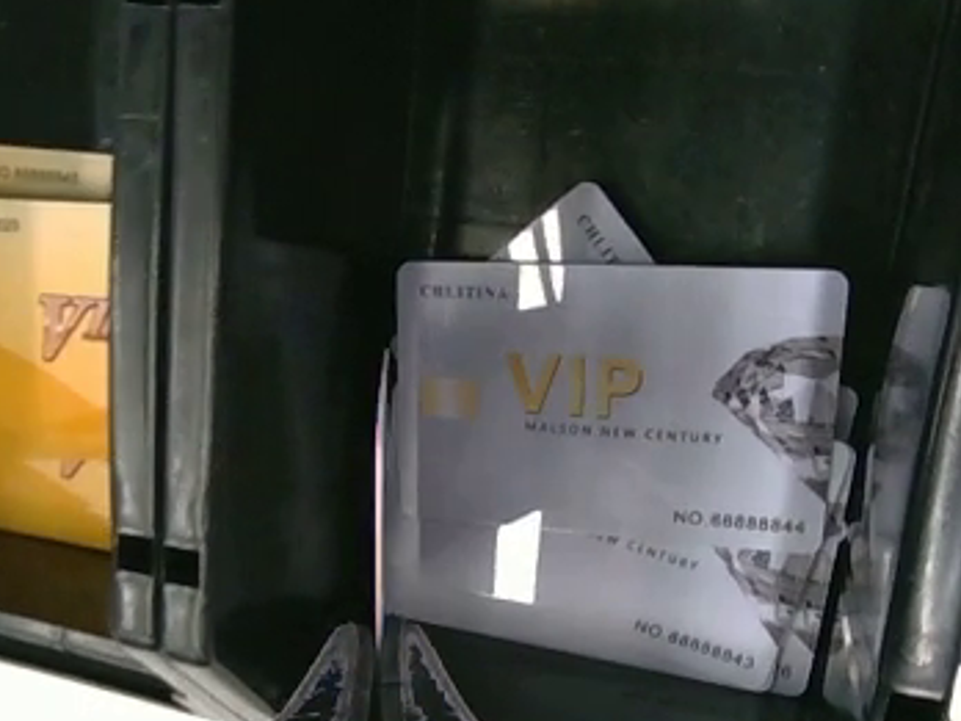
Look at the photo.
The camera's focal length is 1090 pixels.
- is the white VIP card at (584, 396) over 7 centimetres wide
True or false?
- false
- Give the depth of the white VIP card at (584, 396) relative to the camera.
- Roughly 21.3 centimetres.
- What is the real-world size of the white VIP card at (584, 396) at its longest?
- around 8.4 centimetres
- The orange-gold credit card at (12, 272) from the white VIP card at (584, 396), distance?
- Best guess: 13.6 centimetres.
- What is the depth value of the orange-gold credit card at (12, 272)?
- The camera is 25.1 centimetres from the orange-gold credit card at (12, 272).
